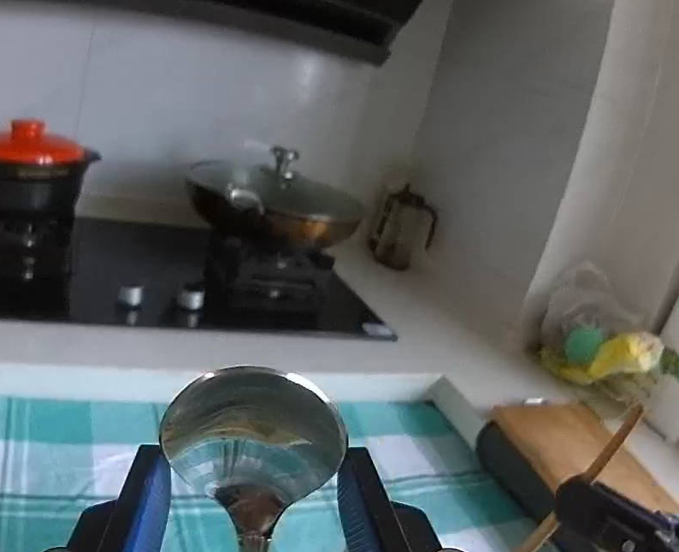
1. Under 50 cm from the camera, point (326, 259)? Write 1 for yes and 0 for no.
0
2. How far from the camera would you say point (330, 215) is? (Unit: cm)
Maybe 81.9 cm.
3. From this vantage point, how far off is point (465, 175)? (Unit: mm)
About 1117 mm from the camera.
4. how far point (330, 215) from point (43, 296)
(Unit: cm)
It's about 44.3 cm.
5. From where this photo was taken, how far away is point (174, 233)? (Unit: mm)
Point (174, 233) sits about 1009 mm away.
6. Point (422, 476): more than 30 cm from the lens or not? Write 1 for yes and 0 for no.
1
